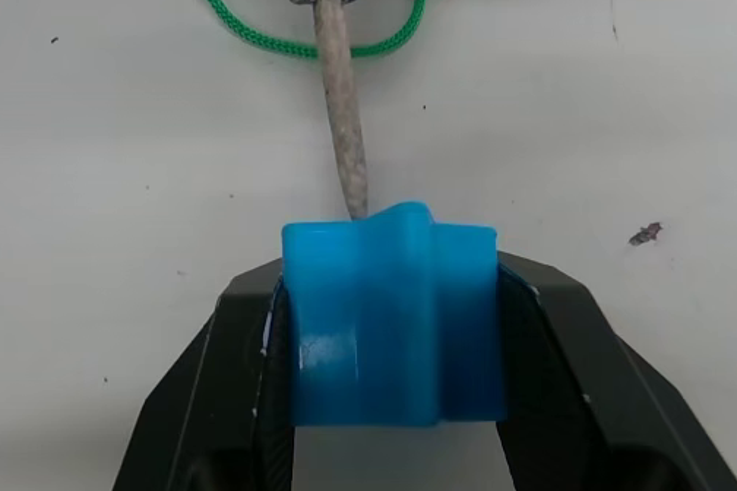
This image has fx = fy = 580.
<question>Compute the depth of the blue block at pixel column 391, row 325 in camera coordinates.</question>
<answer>Approximately 76 millimeters</answer>
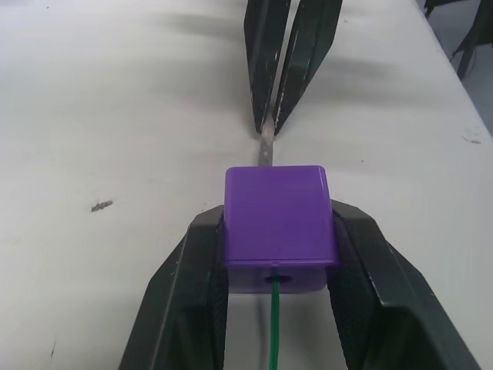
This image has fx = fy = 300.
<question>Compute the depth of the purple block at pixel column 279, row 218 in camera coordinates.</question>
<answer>Approximately 79 millimeters</answer>
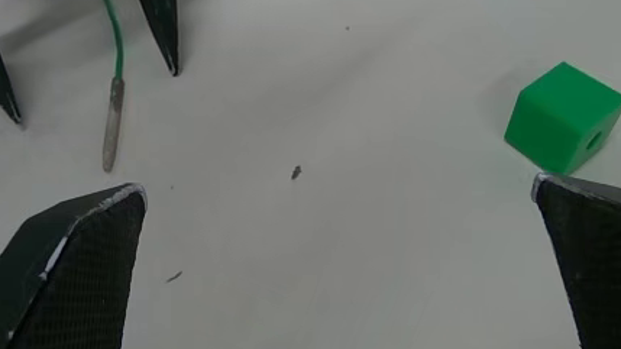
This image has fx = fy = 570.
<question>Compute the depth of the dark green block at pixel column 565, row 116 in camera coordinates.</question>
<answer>Approximately 215 millimeters</answer>
